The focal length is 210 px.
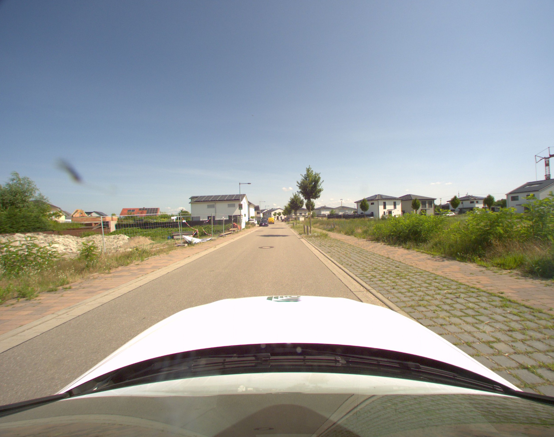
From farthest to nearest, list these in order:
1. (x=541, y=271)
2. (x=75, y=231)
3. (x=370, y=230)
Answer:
(x=75, y=231) → (x=370, y=230) → (x=541, y=271)

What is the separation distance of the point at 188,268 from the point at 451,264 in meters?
7.62

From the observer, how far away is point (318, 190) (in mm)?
18049

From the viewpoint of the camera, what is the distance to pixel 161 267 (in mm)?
6657

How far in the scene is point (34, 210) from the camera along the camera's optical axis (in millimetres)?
30766

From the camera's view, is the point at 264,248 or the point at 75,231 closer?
the point at 264,248

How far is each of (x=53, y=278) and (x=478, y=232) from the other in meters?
12.0

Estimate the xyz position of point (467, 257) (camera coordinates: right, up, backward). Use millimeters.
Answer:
(5465, -1170, -6067)

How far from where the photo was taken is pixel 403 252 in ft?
25.6

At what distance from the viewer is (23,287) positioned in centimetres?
457

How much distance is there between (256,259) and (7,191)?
43.1 metres

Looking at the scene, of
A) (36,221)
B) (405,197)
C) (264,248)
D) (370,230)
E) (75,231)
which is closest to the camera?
(264,248)

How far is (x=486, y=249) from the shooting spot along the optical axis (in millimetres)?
5971

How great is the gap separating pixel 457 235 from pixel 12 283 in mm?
13104

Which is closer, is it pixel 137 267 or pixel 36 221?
pixel 137 267

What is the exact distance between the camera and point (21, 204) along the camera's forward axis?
30.3 metres

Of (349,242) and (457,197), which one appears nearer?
(349,242)

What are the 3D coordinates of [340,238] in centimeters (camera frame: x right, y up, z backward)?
(396, -139, -1370)

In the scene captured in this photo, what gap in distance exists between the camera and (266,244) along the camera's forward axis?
40.3 ft

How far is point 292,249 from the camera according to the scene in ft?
34.4

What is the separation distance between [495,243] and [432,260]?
1578 mm

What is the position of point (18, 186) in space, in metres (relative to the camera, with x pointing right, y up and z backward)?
(-37.99, 4.43, -30.03)

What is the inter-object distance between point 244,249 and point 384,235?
25.4 ft
